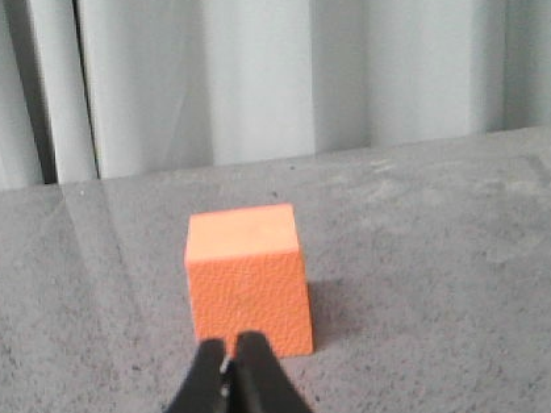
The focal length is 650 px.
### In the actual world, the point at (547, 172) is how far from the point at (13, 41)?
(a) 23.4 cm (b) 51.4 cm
b

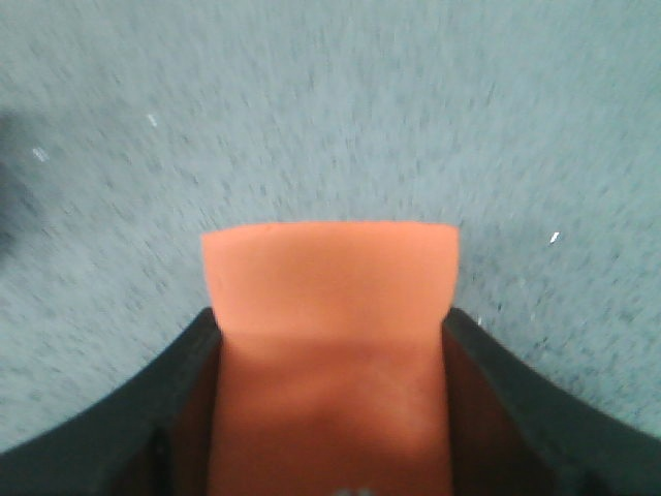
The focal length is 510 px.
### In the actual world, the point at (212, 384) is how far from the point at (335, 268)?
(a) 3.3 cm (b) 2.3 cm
a

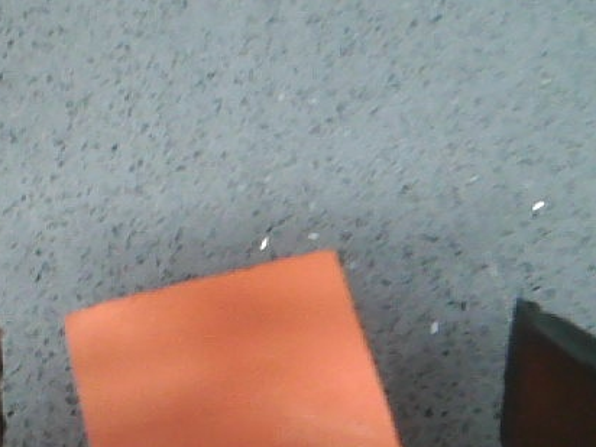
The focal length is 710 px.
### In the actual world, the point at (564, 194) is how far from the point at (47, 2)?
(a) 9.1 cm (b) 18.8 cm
b

